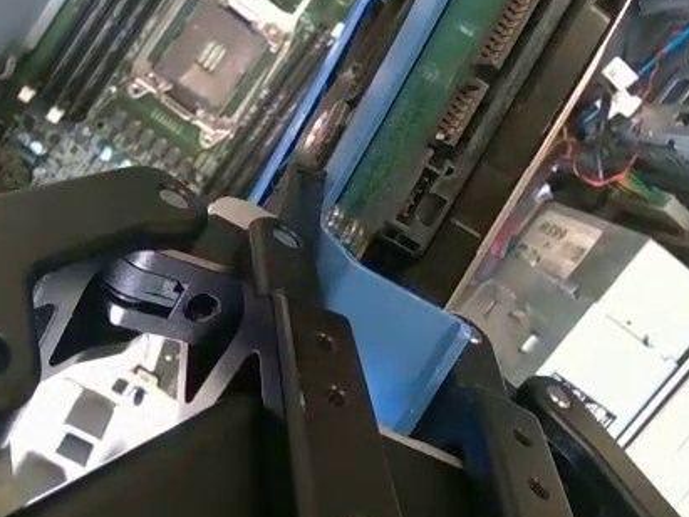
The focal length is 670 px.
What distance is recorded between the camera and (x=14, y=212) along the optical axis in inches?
3.43

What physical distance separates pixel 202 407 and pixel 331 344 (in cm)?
2.4

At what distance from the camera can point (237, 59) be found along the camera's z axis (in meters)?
0.439

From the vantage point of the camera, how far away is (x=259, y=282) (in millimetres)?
108

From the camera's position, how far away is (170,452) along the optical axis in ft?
0.244

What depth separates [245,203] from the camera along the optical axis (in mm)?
135

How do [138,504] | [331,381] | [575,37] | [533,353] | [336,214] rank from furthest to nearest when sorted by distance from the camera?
[533,353], [336,214], [575,37], [331,381], [138,504]

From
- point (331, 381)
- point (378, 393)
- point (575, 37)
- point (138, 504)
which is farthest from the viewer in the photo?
point (575, 37)

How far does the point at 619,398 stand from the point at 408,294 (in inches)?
11.57

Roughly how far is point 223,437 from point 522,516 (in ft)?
0.124

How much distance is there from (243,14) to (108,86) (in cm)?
10.2

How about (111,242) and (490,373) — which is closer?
(111,242)

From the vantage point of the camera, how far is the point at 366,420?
3.31 inches

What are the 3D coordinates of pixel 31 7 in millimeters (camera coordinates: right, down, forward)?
(-187, -150, 388)

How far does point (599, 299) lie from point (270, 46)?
26.0cm

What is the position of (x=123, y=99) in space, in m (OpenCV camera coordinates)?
(-0.148, -0.106, 0.438)

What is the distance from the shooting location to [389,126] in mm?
168

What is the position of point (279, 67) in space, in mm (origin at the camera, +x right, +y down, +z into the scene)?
(-44, -127, 443)

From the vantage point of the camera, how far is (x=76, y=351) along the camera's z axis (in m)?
0.099

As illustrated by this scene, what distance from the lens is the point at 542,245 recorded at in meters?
0.437

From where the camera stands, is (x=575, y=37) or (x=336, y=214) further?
(x=336, y=214)

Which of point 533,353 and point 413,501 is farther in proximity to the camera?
point 533,353

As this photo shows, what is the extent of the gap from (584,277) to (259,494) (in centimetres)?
33.8
